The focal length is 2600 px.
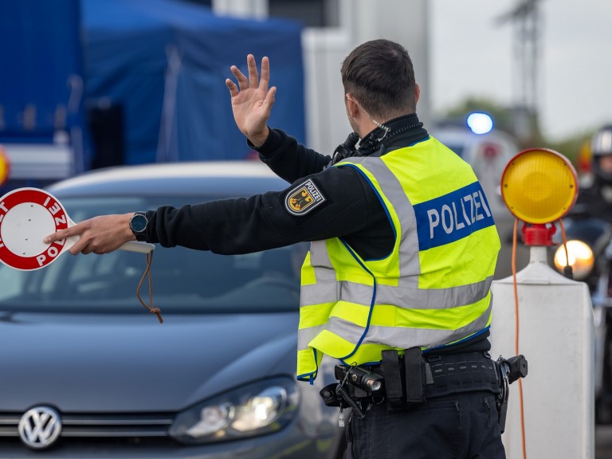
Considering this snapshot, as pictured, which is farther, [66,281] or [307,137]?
[307,137]

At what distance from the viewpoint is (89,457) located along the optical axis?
898cm

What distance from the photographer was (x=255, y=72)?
7482mm

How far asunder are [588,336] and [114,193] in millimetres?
4017

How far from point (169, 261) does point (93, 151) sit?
23.6m

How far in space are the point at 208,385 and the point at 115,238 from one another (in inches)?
103

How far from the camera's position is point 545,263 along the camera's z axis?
8876 mm

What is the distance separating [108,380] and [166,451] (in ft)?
1.58

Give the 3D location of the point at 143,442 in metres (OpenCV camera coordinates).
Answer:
(-0.57, 0.74, 9.05)

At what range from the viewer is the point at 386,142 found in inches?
274

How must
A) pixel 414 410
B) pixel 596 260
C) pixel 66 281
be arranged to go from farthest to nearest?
pixel 596 260
pixel 66 281
pixel 414 410

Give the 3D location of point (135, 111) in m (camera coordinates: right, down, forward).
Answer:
(-2.18, -1.51, 33.40)

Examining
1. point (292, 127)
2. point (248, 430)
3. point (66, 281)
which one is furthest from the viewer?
point (292, 127)

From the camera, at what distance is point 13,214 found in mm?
7129

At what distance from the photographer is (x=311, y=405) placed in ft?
30.9

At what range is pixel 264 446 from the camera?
9064 mm

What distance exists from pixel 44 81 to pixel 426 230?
20.9m

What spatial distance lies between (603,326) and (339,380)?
292 inches

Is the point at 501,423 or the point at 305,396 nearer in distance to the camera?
the point at 501,423

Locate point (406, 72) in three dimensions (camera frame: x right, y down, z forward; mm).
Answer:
(269, -418, 6947)

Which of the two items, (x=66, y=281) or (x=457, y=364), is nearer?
(x=457, y=364)

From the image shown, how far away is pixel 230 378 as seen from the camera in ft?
30.6

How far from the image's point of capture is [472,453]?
6942mm
